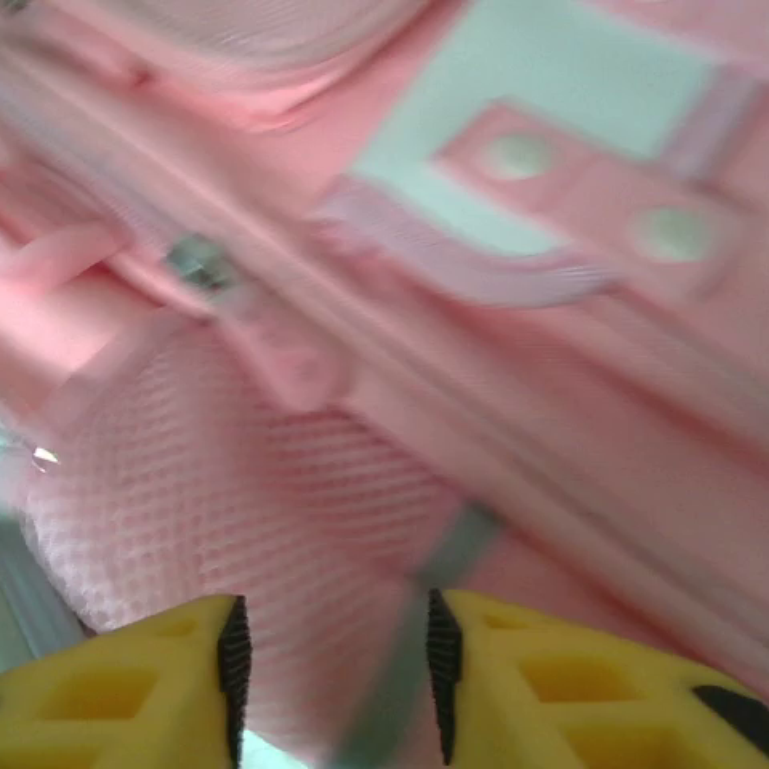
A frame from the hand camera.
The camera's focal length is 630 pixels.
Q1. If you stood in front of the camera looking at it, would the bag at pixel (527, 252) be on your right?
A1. no

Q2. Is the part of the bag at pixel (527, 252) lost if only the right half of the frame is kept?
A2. no

